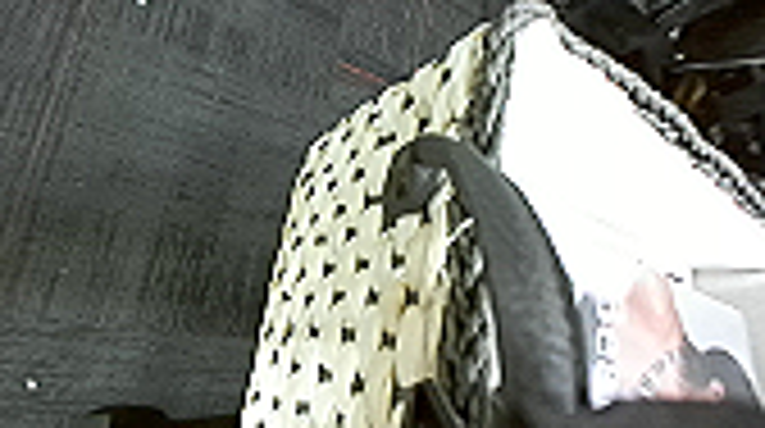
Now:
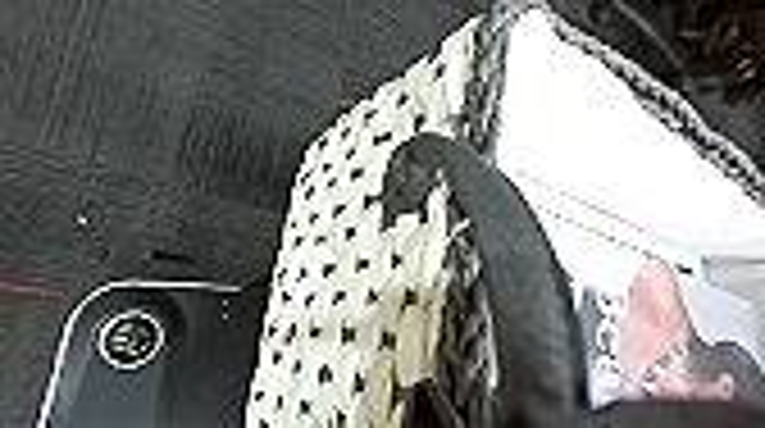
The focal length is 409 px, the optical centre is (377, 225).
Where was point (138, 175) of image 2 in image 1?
[97, 322]
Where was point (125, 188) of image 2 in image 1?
[81, 340]
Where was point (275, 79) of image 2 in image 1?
[245, 197]
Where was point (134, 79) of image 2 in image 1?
[91, 219]
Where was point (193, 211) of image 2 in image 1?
[159, 353]
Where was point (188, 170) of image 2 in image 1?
[153, 308]
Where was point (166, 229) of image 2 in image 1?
[128, 379]
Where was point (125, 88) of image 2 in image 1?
[81, 230]
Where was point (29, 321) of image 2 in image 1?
out of view
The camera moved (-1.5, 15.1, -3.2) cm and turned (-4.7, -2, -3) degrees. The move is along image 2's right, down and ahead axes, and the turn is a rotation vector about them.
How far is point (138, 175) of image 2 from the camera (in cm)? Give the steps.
Same point in image 1: (97, 322)
Lens distortion: small
With the camera's turn undone = (97, 322) rotated by (4.7, 2, 3) degrees = (118, 272)
Shift in y = 272 - 175 = 97 px
Pixels from centre = 272 - 225 = 47 px
Depth = (focal length * move down - pixels from centre * move ahead) / shift = (409 * 15.1 - 47 * (-3.2)) / 97 = (6175.9 - (-150.4)) / 97 = 6326.3 / 97 = 65.2 cm
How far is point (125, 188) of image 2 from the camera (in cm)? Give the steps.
Same point in image 1: (81, 340)
Lens distortion: small
With the camera's turn undone = (81, 340) rotated by (4.7, 2, 3) degrees = (103, 288)
Shift in y = 288 - 188 = 100 px
Pixels from centre = 288 - 225 = 63 px
Depth = (focal length * move down - pixels from centre * move ahead) / shift = (409 * 15.1 - 63 * (-3.2)) / 100 = (6175.9 - (-201.6)) / 100 = 6377.5 / 100 = 63.8 cm
